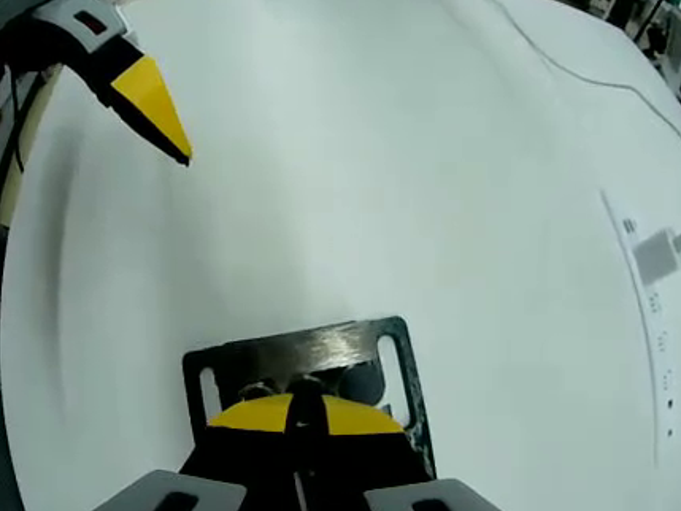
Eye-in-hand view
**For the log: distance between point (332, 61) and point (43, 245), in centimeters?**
Straight line: 30.8 centimeters.

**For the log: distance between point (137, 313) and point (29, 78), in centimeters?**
Straight line: 200.1 centimeters.

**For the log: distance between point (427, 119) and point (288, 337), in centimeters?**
Straight line: 21.4 centimeters.

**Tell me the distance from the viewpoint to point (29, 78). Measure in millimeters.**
The depth is 1036 millimeters.

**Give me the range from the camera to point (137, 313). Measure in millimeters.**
189 millimeters from the camera.

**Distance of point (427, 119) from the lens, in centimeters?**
It's about 26.6 centimeters away.

